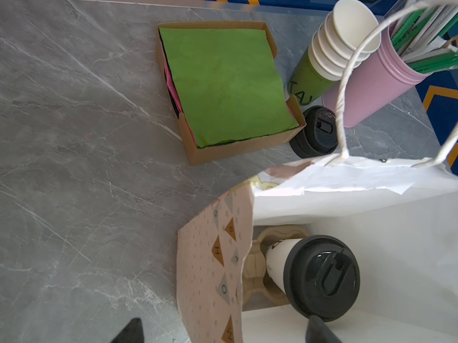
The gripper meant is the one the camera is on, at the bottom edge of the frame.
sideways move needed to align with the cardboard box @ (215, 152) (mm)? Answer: Left 19 millimeters.
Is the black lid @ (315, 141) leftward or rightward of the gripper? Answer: Right.
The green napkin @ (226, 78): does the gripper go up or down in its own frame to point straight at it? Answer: Up.
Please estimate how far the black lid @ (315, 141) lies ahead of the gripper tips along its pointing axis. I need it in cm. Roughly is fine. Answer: About 35 centimeters.
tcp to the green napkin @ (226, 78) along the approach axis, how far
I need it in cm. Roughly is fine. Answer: About 37 centimeters.
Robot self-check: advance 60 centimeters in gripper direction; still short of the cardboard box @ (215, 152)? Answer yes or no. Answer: No.
